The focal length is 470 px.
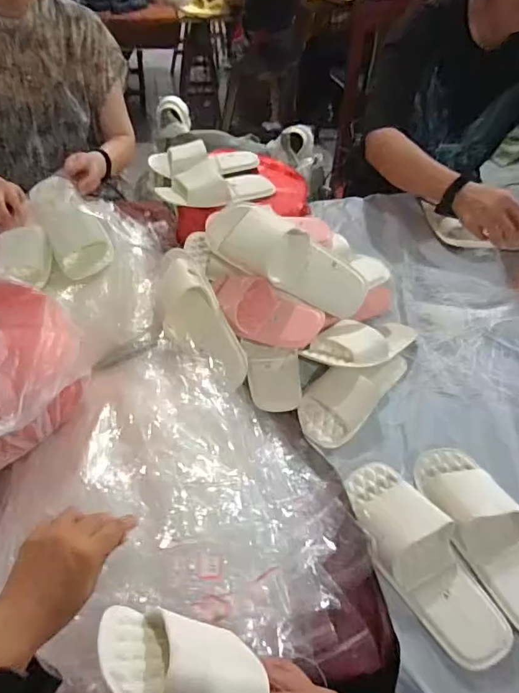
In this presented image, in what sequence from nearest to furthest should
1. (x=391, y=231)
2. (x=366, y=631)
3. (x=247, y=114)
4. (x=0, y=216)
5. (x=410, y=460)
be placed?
(x=366, y=631) → (x=410, y=460) → (x=0, y=216) → (x=391, y=231) → (x=247, y=114)

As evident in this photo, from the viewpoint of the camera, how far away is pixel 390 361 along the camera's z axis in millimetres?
783

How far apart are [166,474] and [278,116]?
218.2 centimetres

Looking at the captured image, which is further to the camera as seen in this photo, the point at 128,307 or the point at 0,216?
the point at 0,216

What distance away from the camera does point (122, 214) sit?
0.997 meters

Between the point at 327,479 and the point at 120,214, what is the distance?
2.281 feet

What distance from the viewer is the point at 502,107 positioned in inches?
42.90

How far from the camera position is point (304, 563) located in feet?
1.831

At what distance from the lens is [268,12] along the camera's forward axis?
2048mm

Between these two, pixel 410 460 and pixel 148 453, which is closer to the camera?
pixel 148 453

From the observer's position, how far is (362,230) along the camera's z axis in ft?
3.447

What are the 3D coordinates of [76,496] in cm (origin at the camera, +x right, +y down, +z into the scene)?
(-22.1, 18.0, 54.2)

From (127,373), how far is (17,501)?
0.230m

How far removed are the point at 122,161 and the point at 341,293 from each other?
65.4 cm

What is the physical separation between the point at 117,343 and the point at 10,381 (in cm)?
21.7

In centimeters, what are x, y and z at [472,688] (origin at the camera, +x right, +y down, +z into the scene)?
(21.7, 35.4, 51.3)

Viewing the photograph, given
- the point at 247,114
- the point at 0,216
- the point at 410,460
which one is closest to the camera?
the point at 410,460

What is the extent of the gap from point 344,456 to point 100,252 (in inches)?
21.46

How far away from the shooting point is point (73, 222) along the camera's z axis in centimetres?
84.1

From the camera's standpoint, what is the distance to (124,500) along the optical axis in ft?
1.778

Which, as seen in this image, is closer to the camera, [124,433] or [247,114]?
[124,433]

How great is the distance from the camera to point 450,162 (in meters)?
1.190

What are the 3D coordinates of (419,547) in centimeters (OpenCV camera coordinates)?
(19.0, 24.3, 59.6)
